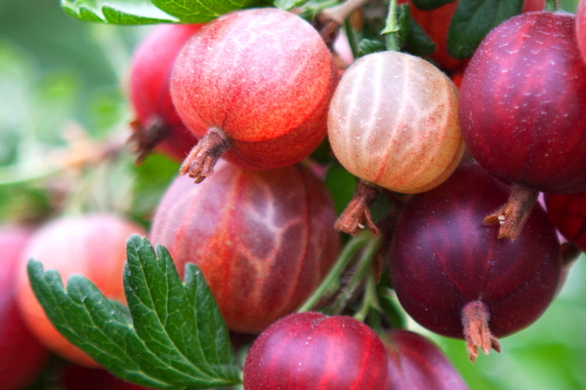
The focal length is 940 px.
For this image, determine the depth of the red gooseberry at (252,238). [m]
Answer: Around 0.116 metres
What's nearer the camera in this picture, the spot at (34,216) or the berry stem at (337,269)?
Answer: The berry stem at (337,269)
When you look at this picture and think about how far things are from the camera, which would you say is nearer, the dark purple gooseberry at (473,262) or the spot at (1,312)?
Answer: The dark purple gooseberry at (473,262)
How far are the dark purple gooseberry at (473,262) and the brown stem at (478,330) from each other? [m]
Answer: Around 0.007 metres
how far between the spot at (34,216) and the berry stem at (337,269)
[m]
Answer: Around 0.079 metres
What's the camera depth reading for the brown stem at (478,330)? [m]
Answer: Around 0.099 metres
